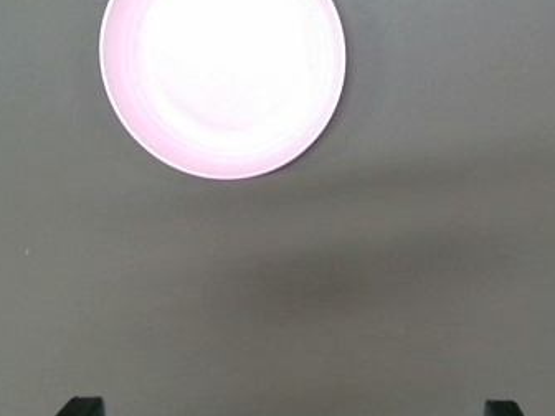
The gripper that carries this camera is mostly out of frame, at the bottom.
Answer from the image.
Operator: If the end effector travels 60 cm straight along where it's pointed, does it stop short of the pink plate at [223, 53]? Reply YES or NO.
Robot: NO
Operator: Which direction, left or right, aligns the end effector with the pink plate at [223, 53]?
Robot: Left
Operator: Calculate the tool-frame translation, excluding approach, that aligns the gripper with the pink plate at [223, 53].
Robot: Left 8.2 cm / up 12.7 cm
